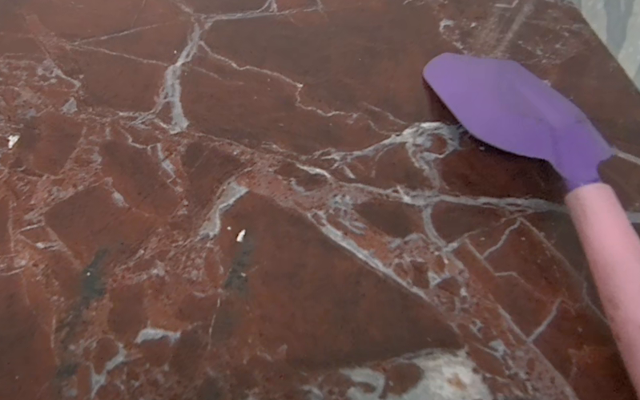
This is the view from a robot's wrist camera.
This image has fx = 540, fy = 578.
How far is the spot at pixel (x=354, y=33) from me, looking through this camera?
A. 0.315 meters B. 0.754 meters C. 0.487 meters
A
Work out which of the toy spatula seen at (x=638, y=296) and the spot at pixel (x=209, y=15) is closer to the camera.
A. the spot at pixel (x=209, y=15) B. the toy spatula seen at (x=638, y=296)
B
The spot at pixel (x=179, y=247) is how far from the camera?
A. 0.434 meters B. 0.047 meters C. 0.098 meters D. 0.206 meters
D
